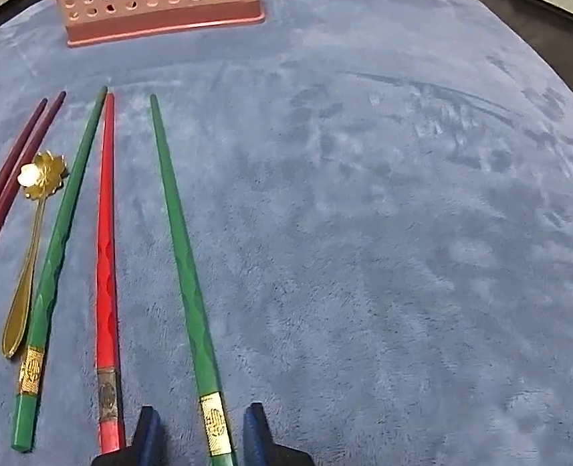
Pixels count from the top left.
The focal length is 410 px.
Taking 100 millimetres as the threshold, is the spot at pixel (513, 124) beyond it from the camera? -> yes
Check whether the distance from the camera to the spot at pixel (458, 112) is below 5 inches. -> no
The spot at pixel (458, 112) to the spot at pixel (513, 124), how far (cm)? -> around 4.4 centimetres
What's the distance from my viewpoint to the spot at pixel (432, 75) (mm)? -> around 287 millimetres
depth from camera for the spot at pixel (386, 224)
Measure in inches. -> around 7.1 inches
